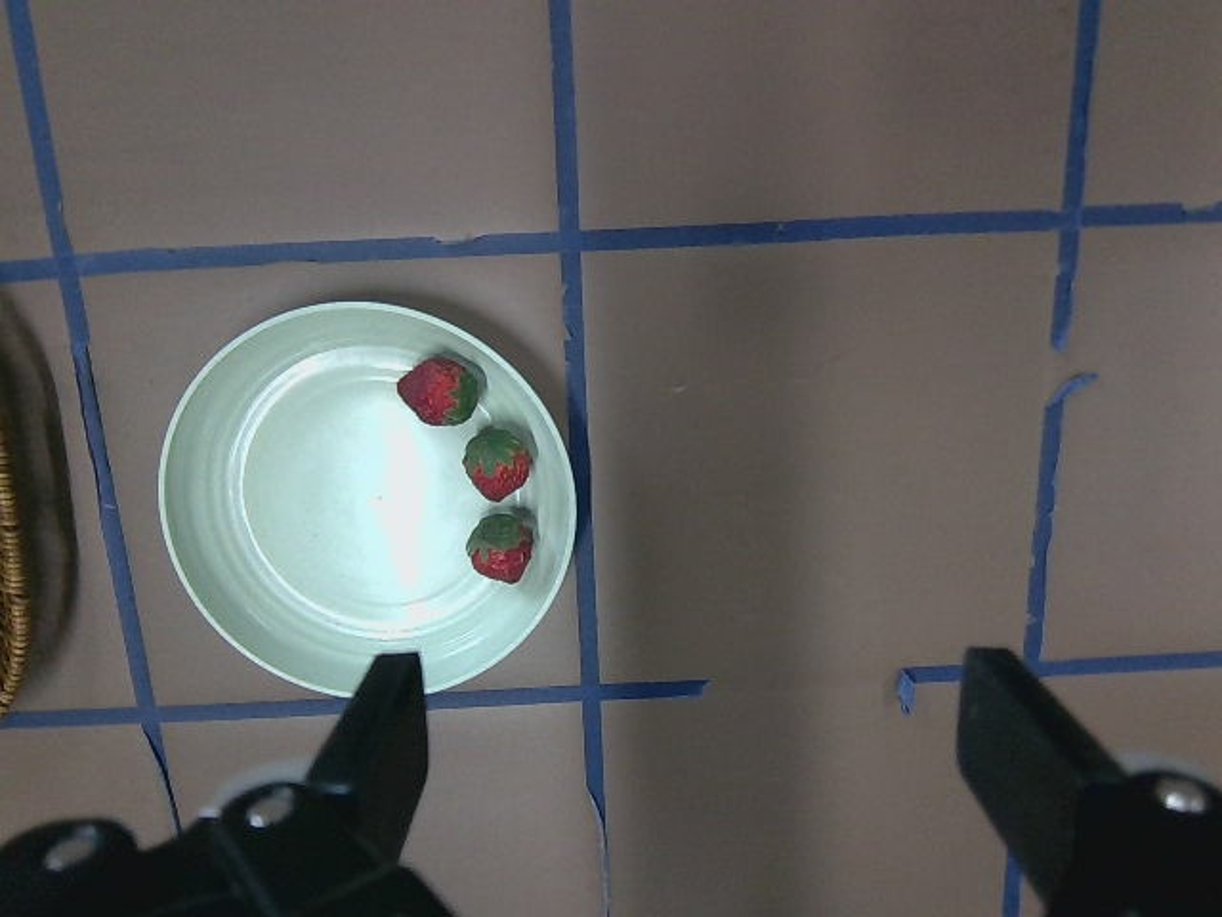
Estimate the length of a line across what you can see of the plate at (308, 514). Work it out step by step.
Real span ≈ 19.7 cm
Opposite edges: (160, 507), (574, 489)
Span in pixels = √((574 − 160)² + (507 − 489)²) = 414 px
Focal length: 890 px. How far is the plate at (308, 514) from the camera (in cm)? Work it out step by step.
Depth = focal length × real span ÷ span in pixels = 890 × 19.7 ÷ 414 = 42.4 cm
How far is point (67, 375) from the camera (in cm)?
43.2
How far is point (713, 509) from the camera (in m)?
0.457
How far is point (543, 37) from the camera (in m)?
0.398
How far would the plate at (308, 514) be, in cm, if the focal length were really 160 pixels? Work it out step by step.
Depth = focal length × real span ÷ span in pixels = 160 × 19.7 ÷ 414 = 7.6 cm
